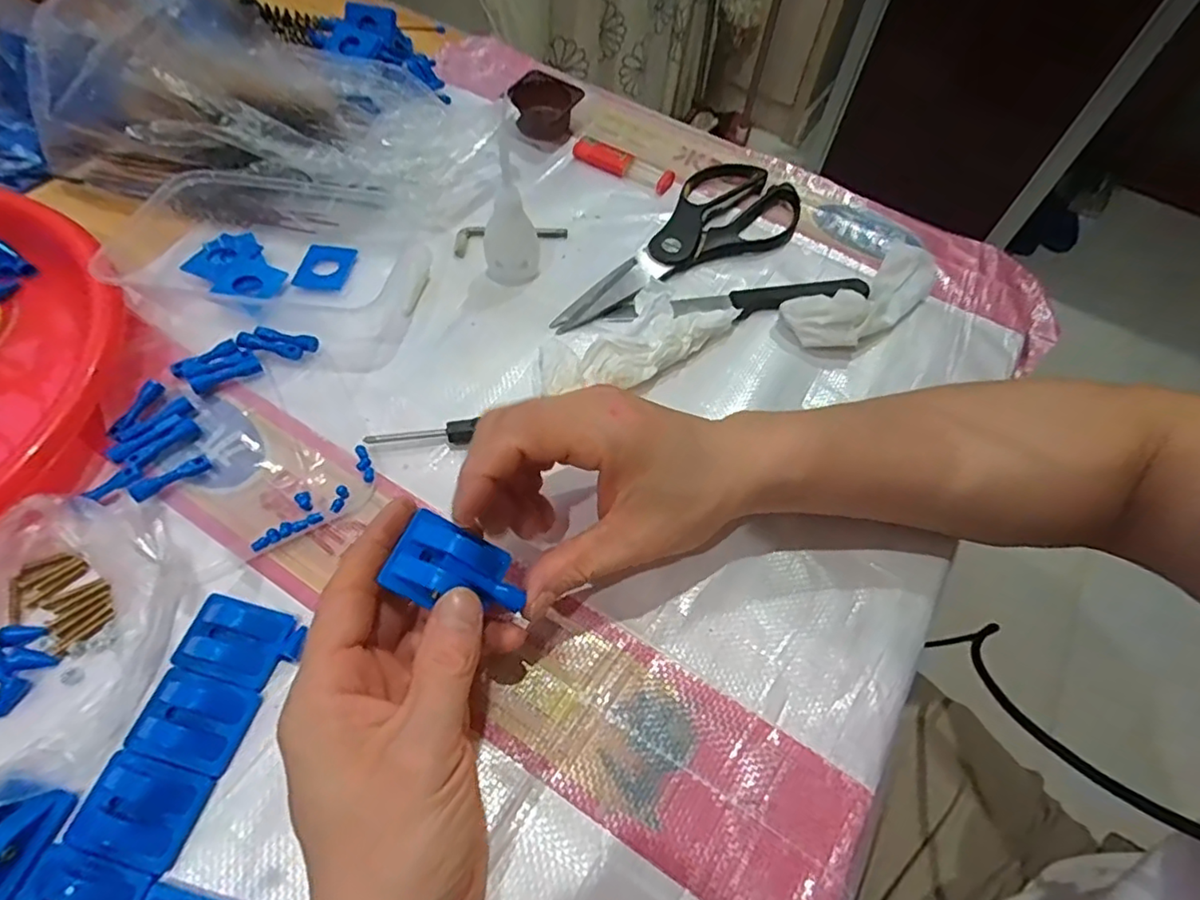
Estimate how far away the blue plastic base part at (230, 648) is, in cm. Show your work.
Edges: (189, 627), (295, 660)
Real span parallel to the image plane ≈ 5.1 cm
Apparent span = sqrt((295 - 189)^2 + (660 - 627)^2) = 111 px
Focal length ≈ 600 px
Distance = focal length * real span / apparent span = 600 * 5.1 / 111 = 27.6 cm
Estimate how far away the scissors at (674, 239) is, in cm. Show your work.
Edges: (550, 323), (797, 223)
Real span parallel to the image plane ≈ 18.8 cm
Apparent span = sqrt((797 - 550)^2 + (323 - 223)^2) = 266 px
Distance = focal length * real span / apparent span = 600 * 18.8 / 266 = 42.4 cm
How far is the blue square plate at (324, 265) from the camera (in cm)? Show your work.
Edges: (291, 282), (357, 251)
Real span parallel to the image plane ≈ 4.9 cm
Apparent span = sqrt((357 - 291)^2 + (282 - 251)^2) = 73 px
Distance = focal length * real span / apparent span = 600 * 4.9 / 73 = 40.3 cm
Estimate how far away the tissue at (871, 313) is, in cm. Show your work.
Edges: (795, 338), (935, 262)
Real span parallel to the image plane ≈ 10.7 cm
Apparent span = sqrt((935 - 795)^2 + (338 - 262)^2) = 159 px
Distance = focal length * real span / apparent span = 600 * 10.7 / 159 = 40.4 cm
